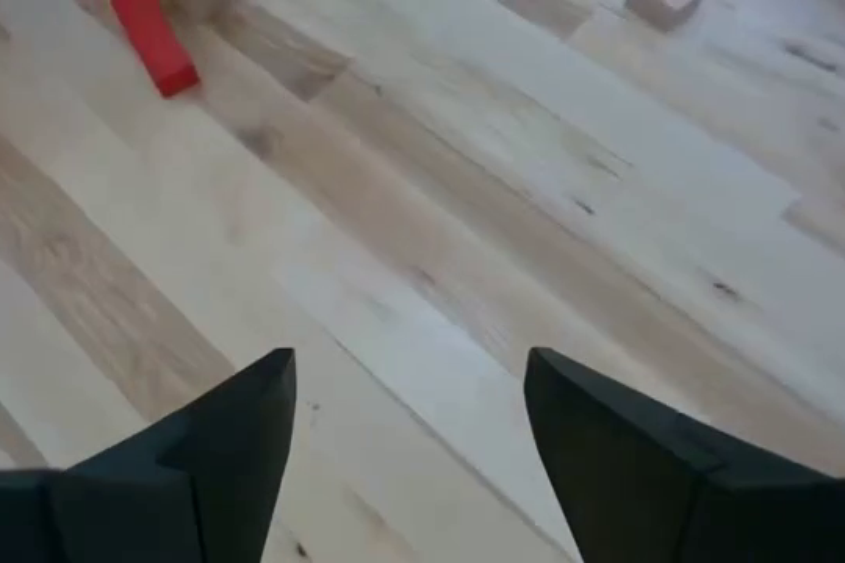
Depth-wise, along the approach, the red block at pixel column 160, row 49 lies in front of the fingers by 233 mm.
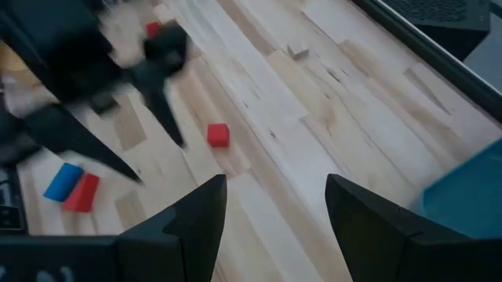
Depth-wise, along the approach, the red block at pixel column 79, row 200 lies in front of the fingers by 241 mm.
